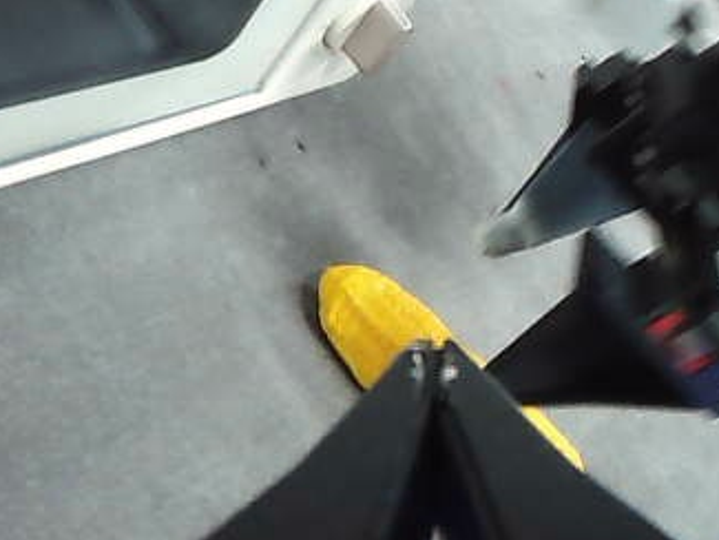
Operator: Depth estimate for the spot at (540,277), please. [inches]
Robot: 19.2 inches
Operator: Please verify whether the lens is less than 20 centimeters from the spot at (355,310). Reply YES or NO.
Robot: NO
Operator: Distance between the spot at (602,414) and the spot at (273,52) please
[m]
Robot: 0.222 meters
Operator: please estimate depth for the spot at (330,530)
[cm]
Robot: 8.6 centimeters
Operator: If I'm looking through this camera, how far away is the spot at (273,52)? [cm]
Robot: 38.6 centimeters
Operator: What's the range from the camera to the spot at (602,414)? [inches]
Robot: 18.2 inches
